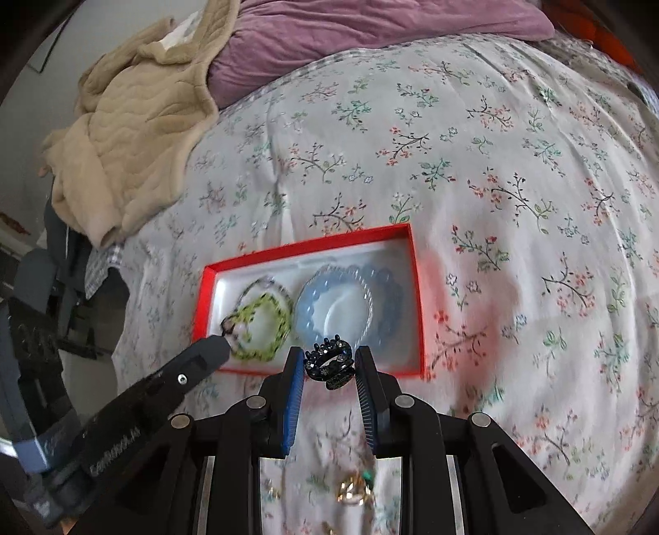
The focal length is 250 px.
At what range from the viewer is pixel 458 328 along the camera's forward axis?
0.548 ft

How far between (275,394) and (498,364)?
0.143 m

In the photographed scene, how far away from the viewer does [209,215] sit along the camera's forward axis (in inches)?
13.21

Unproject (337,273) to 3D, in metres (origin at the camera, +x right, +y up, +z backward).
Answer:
(0.005, 0.011, -0.172)

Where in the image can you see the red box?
(413, 283)

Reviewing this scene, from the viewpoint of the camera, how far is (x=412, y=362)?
134 millimetres

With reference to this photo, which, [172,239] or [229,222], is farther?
[172,239]

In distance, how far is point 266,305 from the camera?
0.633ft

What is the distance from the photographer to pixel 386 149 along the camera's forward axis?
0.761 feet

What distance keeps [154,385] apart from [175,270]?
300 mm

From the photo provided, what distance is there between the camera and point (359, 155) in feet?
0.795

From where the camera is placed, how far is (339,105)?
247 mm

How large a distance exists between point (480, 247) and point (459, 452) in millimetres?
158

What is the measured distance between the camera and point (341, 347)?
0.119 metres

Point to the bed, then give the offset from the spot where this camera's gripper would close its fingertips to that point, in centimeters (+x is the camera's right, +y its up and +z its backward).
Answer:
(515,165), offset (17.0, 15.2, -3.9)

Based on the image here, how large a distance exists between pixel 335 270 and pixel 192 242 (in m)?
0.266

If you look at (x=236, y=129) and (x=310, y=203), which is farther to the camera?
(x=236, y=129)

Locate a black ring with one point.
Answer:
[330,364]

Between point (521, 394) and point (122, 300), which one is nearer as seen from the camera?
point (521, 394)

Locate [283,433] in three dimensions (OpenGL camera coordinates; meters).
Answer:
(-0.014, -0.044, -0.068)
